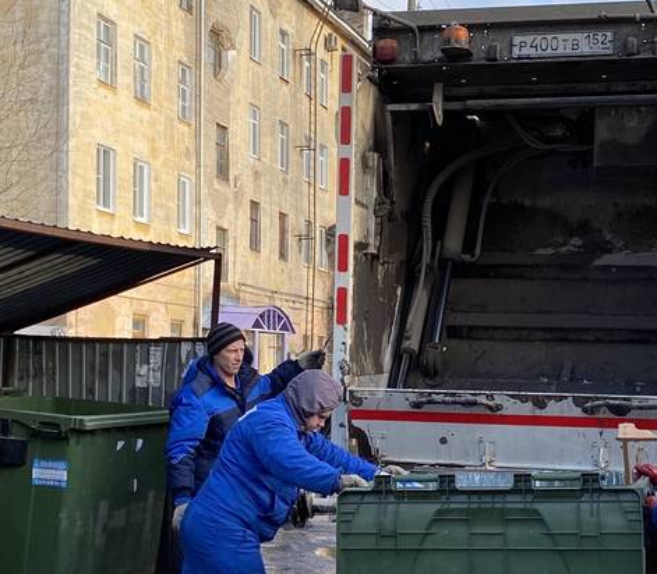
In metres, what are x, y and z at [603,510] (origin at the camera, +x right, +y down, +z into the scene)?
(0.88, 0.71, 3.96)

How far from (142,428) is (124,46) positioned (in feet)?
54.9

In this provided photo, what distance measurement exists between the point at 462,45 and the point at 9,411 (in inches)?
113

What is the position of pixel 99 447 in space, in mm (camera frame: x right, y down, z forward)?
(-1096, 773, 6044)

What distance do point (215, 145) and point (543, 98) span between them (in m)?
20.0

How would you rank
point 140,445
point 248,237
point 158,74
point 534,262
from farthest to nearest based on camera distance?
point 248,237 → point 158,74 → point 534,262 → point 140,445

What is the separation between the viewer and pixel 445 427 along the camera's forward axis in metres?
6.03

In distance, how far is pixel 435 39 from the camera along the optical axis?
656 centimetres

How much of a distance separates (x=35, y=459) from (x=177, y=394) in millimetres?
802

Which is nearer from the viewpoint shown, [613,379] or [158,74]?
[613,379]

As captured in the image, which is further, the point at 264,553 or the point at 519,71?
the point at 264,553

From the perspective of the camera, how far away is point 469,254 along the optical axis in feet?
24.7

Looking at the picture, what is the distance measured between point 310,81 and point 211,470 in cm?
2792

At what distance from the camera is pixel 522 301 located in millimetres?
7472

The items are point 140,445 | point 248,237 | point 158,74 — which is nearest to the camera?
point 140,445

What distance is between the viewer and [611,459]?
5745 mm

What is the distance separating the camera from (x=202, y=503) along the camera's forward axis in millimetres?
4654

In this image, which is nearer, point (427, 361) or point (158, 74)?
point (427, 361)

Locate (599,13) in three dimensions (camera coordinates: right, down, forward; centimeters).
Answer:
(136, -138, 636)

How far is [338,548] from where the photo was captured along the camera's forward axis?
13.4 feet

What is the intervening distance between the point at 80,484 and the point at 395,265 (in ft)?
7.34

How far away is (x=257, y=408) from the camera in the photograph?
462 cm

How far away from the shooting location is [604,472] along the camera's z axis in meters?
4.26
